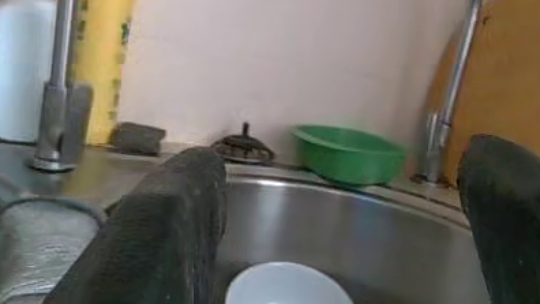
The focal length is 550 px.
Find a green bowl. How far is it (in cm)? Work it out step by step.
Location: (355, 157)
Edge pixels: (298, 143), (400, 169)
Apparent span = sqrt((400 - 298)^2 + (169 - 143)^2) = 105 px
Actual span ≈ 12.2 cm
Depth = focal length * actual span / apparent span = 550 * 12.2 / 105 = 63.9 cm
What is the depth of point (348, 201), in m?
0.606
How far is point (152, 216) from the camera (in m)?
0.070
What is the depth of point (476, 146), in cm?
10.1
